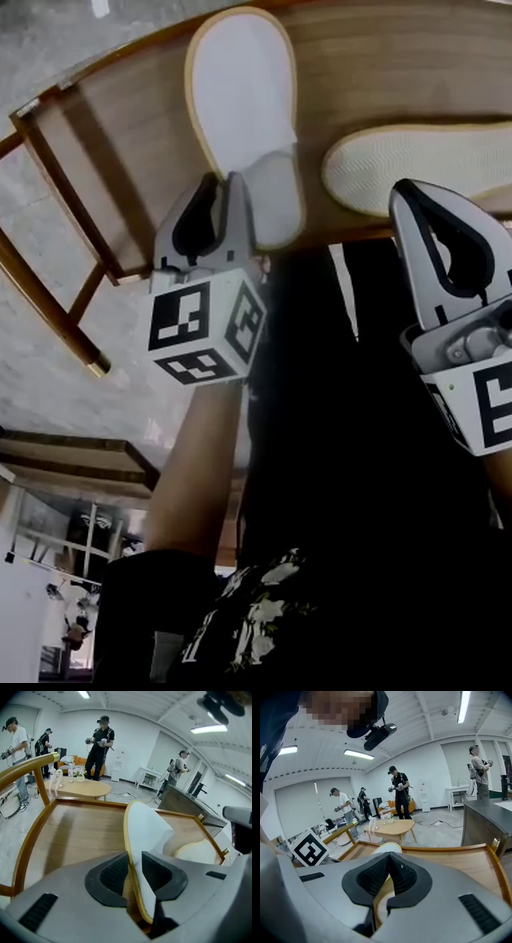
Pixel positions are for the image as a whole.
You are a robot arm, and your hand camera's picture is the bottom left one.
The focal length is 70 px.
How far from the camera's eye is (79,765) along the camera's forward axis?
2175 mm

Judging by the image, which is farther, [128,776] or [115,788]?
[128,776]

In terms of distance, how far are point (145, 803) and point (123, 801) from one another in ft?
1.93

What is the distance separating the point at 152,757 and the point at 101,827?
3.37 meters

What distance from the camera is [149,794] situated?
2.49m

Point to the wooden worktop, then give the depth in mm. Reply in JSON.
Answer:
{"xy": [72, 834], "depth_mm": 146}

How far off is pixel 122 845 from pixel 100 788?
0.86 m

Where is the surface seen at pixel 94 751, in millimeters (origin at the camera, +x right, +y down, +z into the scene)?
(-663, -1313, 1186)

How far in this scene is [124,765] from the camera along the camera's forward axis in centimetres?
252.2

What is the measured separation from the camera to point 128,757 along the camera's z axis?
233.0cm

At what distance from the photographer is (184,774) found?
2688 millimetres

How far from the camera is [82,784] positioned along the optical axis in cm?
84.4

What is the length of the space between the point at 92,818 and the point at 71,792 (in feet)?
2.28

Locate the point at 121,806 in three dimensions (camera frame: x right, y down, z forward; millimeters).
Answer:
(-14, -33, 234)

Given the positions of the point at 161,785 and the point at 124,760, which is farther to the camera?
the point at 161,785

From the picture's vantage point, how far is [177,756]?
2.21m

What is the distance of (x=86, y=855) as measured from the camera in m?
0.12

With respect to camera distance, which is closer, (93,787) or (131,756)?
(93,787)

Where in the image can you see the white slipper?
[144, 829]
